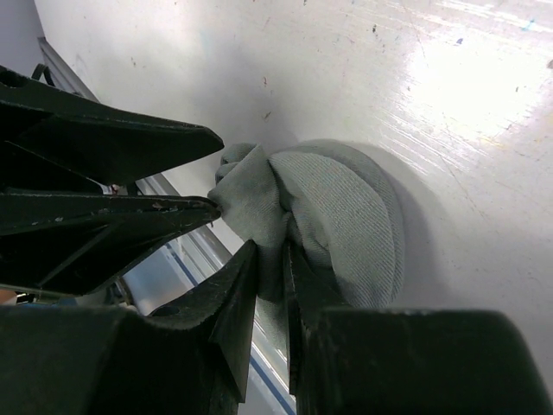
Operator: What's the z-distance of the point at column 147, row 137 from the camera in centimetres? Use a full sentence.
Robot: The point at column 147, row 137 appears at a camera distance of 14.2cm.
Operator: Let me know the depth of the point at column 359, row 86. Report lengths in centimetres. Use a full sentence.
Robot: From the viewpoint of this photo, the point at column 359, row 86 is 10.5cm away.
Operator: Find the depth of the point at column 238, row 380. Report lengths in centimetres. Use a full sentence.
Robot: The photo places the point at column 238, row 380 at a depth of 8.7cm.
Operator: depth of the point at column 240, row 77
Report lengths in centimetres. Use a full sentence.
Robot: The depth of the point at column 240, row 77 is 15.2cm.
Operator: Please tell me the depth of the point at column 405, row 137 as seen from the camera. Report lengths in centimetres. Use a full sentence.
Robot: The z-distance from the camera to the point at column 405, row 137 is 9.9cm.
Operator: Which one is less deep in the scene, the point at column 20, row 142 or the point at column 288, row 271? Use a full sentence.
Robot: Comparing the point at column 20, row 142 with the point at column 288, row 271, the nearer to the camera is the point at column 288, row 271.
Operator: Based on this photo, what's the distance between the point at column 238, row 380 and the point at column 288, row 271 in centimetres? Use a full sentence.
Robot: The point at column 288, row 271 lies at a distance from the point at column 238, row 380 of about 3.4cm.
